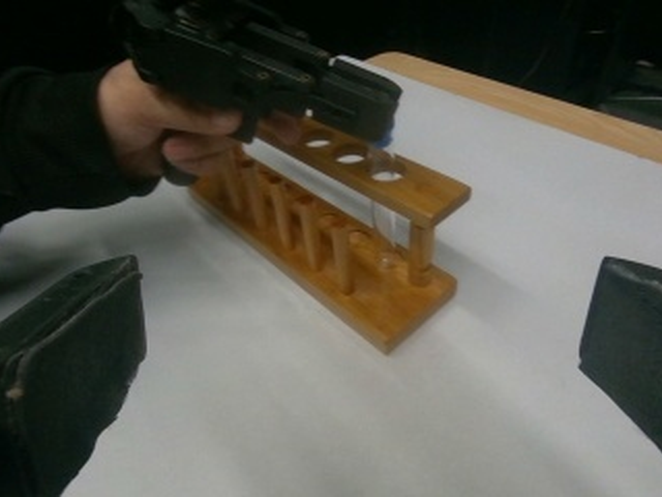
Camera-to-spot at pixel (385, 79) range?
About 235 millimetres
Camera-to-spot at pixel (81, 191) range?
About 278 millimetres
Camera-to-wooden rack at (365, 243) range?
About 320 millimetres
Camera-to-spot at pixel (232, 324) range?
About 295 millimetres
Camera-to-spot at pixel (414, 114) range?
About 489 millimetres
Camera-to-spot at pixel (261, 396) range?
About 254 millimetres
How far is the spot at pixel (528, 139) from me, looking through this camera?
About 431 millimetres
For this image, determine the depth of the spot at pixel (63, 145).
About 254 millimetres
